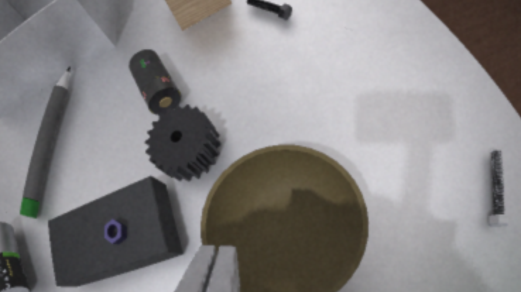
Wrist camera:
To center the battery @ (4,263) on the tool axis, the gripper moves 199mm left and 72mm down.
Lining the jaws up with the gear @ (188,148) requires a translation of 37mm left and 10mm up.
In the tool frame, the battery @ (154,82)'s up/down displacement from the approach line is 49mm up.
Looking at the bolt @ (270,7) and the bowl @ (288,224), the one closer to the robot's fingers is the bowl.
